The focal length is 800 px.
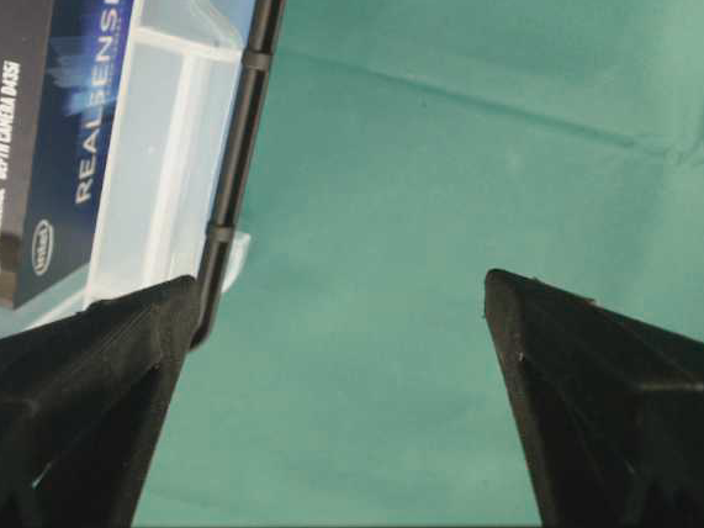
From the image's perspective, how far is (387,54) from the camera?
1.158 feet

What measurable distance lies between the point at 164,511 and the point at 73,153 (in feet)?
0.755

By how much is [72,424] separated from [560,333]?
2.70 inches

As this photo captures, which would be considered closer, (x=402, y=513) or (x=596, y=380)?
(x=596, y=380)

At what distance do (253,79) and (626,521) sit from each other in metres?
0.193

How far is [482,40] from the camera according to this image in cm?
34.6

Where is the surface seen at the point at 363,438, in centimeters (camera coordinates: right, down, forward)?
(0.6, 8.8, 40.7)

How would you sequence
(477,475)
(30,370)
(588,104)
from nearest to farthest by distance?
(30,370), (588,104), (477,475)

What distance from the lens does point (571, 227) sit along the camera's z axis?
363mm

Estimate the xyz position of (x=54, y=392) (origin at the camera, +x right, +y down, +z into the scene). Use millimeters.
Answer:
(-37, 16, 99)

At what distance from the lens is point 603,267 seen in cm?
36.6

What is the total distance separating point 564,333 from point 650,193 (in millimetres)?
263

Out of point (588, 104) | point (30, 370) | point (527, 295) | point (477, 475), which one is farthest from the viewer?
point (477, 475)

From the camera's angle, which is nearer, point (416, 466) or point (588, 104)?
point (588, 104)

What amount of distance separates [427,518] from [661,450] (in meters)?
0.347

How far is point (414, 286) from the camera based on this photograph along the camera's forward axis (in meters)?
0.381

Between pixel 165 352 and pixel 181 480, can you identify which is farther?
pixel 181 480

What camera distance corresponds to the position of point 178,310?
0.147 metres

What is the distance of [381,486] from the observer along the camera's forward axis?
41.3 cm

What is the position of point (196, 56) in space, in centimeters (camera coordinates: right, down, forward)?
(-3.8, -5.1, 19.6)

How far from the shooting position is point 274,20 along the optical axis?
252 millimetres

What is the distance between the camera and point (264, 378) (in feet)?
1.328
